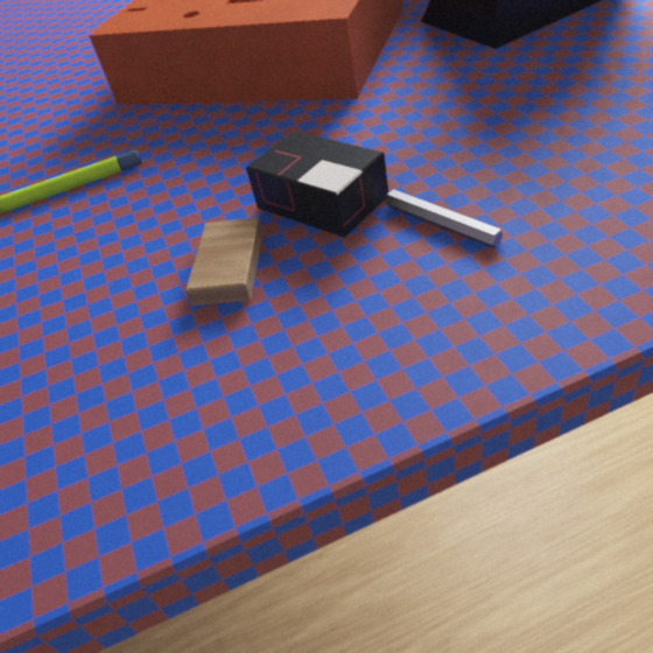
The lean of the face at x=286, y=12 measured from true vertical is 90°.
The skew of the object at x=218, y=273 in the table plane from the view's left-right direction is 88°.
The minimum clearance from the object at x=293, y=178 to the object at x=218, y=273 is 1.5 centimetres.
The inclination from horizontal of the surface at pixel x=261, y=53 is 90°.
